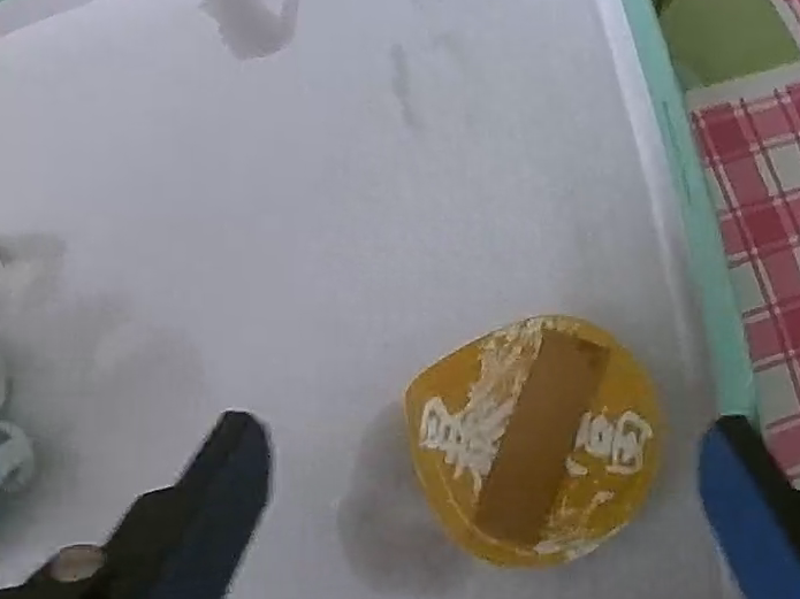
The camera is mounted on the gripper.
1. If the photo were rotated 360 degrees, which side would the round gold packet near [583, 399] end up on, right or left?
Right
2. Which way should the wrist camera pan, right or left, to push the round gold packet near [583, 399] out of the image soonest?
Left
